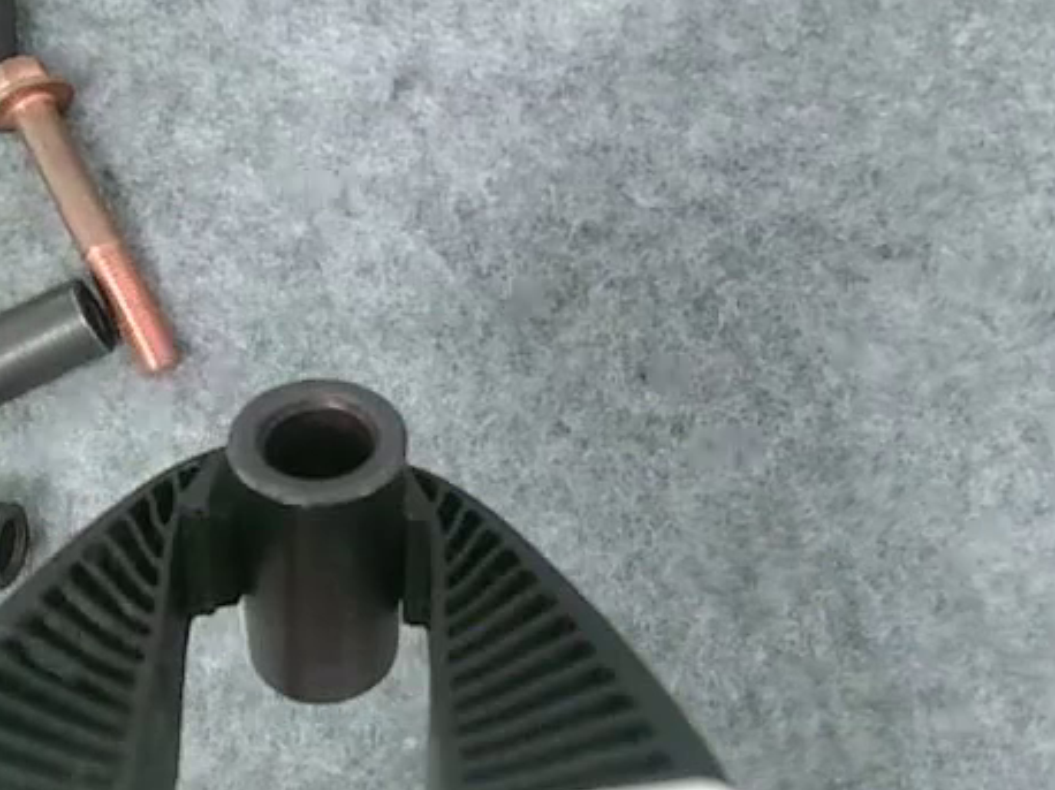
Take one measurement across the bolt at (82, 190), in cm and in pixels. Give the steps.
Actual size ≈ 6.9 cm
Edge pixels: (1, 62), (172, 333)
Size in pixels = sqrt((172 - 1)^2 + (333 - 62)^2) = 320 px
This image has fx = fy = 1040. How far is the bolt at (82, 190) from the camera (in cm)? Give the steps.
Depth = focal length * actual size / size in pixels = 1040 * 6.9 / 320 = 22.4 cm
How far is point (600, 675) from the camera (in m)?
0.094
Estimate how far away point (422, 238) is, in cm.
22.9
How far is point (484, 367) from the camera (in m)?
0.222
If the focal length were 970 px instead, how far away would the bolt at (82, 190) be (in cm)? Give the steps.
Depth = focal length * actual size / size in pixels = 970 * 6.9 / 320 = 20.9 cm
